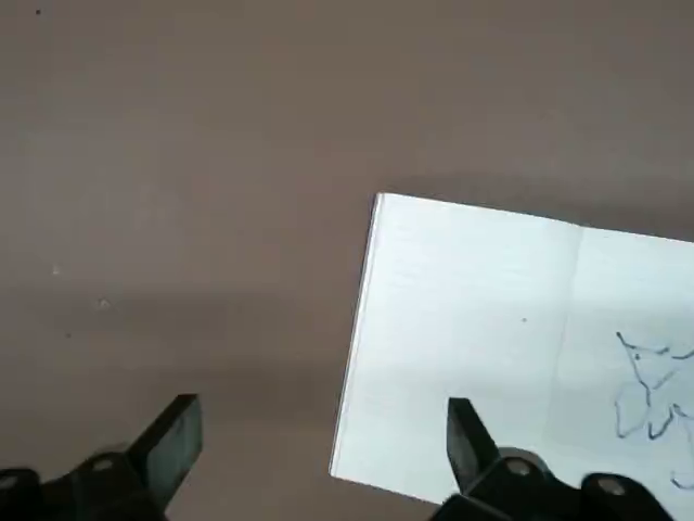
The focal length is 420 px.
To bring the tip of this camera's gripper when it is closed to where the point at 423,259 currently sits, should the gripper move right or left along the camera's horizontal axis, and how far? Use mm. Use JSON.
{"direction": "right", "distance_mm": 61}

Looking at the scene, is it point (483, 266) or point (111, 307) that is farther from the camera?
point (111, 307)

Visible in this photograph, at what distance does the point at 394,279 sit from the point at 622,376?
173 millimetres

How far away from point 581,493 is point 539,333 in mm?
213

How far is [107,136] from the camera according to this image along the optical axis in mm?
317

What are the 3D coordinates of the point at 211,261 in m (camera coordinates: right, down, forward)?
(-0.103, -0.004, 0.317)

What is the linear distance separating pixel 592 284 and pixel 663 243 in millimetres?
54

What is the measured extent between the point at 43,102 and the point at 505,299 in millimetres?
374

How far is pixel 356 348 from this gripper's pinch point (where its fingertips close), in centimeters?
15.3

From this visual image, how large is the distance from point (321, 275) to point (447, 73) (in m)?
0.17

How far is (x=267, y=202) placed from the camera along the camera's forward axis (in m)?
0.31

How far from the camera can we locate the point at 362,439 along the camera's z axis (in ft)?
1.02

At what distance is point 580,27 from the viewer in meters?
0.29

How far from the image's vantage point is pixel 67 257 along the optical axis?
0.32m

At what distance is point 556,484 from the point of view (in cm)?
9.8

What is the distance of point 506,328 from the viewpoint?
11.57 inches

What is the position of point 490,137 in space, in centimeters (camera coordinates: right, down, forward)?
(10.2, -9.3, 30.1)

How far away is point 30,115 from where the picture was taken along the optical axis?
1.050 ft

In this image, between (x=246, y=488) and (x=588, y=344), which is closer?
(x=588, y=344)

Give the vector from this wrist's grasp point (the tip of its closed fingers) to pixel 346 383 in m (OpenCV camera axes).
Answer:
(0.006, 0.036, 0.154)

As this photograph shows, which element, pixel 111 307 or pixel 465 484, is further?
pixel 111 307

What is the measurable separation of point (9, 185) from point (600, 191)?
0.44m

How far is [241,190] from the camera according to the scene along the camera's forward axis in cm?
31.3

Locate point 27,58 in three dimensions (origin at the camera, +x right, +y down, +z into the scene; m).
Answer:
(-0.245, -0.159, 0.318)

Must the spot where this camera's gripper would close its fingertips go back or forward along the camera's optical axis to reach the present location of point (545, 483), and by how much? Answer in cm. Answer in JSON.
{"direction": "back", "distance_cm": 6.4}
